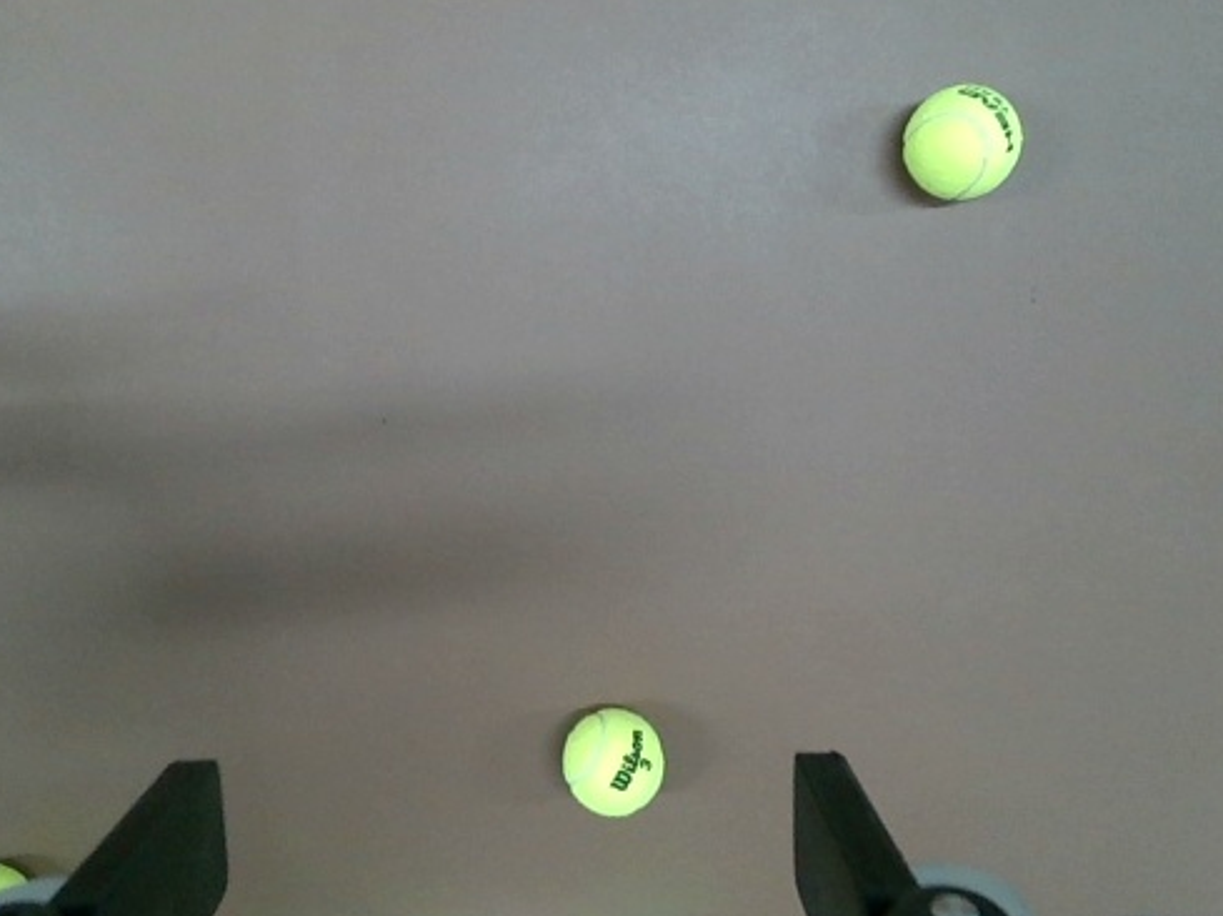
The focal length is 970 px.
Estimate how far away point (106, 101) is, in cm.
61.3
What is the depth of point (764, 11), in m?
0.599
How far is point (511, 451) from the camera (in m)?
0.650
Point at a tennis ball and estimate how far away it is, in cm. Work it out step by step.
Pixel: (964, 131)
Opposite edges: (904, 141), (1021, 141)
Apparent span = 1021 - 904 = 117 px
Physical span ≈ 6.5 cm
Distance = focal length * physical span / apparent span = 970 * 6.5 / 117 = 53.9 cm
